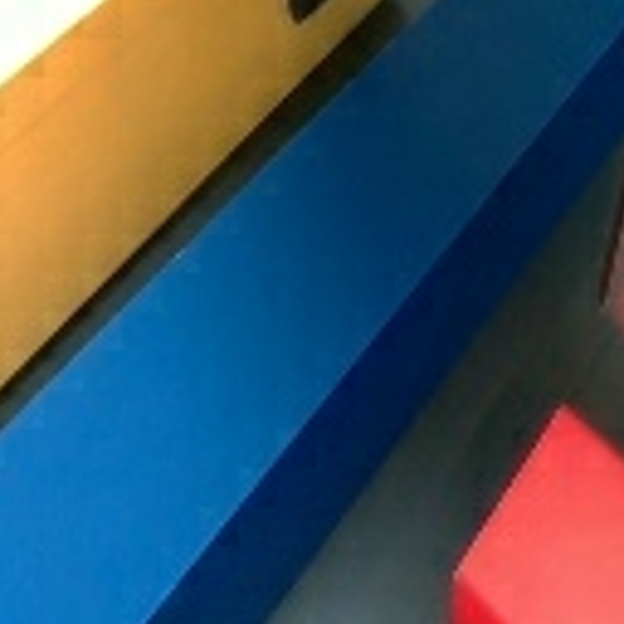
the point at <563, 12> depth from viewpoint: 16 cm
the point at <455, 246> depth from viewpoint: 14 cm
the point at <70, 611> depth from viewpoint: 12 cm
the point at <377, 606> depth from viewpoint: 15 cm
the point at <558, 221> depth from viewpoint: 18 cm
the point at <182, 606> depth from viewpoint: 12 cm
